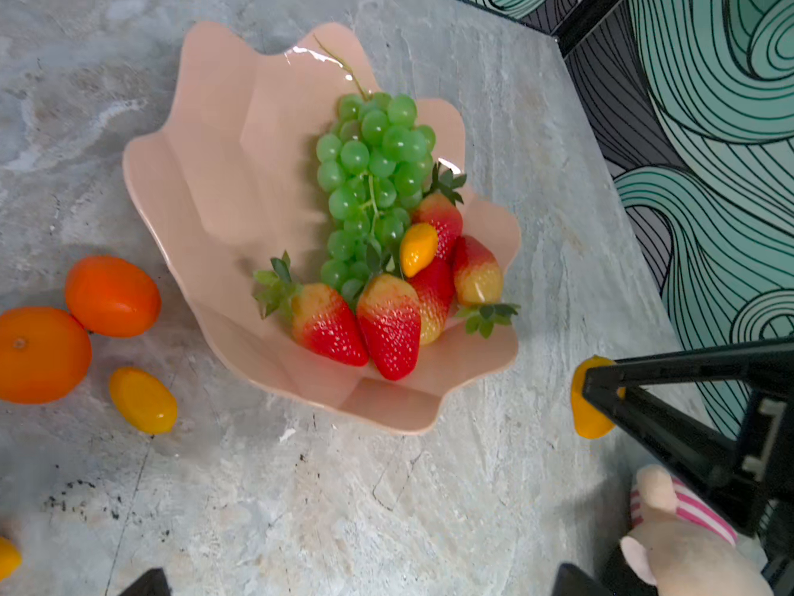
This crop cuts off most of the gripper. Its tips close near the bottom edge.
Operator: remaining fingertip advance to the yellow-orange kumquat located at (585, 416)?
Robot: 103 mm
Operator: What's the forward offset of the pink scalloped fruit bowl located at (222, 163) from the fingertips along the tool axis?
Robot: 200 mm
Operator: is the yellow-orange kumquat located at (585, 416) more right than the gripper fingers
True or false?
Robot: True
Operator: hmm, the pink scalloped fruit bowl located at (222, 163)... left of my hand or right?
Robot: Left
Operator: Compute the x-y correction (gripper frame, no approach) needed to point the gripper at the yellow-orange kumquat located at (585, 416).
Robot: 113 mm to the right and 27 mm down
